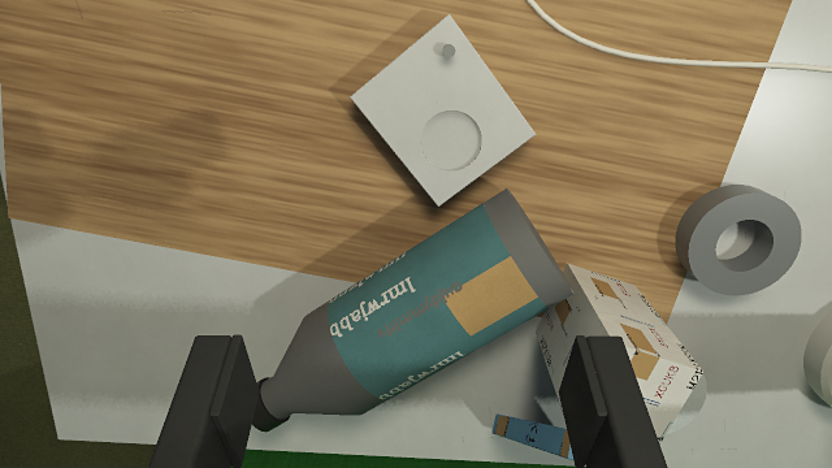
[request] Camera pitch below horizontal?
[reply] 70°
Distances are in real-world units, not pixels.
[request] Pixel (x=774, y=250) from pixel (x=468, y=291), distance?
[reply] 18.4 cm
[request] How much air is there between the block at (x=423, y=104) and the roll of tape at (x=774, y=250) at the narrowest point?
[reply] 10.8 cm
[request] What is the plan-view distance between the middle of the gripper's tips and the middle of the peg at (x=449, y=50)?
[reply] 6.7 cm
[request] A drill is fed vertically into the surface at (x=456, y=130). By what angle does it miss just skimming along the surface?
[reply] 90°
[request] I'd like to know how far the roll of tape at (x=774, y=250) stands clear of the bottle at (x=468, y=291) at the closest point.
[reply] 7.2 cm
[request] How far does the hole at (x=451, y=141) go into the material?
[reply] 0.3 cm
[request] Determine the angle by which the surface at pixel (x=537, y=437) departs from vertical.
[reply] 0°
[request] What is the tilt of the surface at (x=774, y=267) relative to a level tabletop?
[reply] 0°
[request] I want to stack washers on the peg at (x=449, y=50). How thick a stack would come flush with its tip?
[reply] 0.7 cm
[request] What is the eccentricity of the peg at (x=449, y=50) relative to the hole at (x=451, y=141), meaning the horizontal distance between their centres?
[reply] 4.7 cm
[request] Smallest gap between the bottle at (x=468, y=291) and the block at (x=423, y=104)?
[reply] 1.2 cm
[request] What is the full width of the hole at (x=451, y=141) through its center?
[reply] 3.3 cm
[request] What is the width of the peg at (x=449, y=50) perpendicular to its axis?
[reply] 0.6 cm
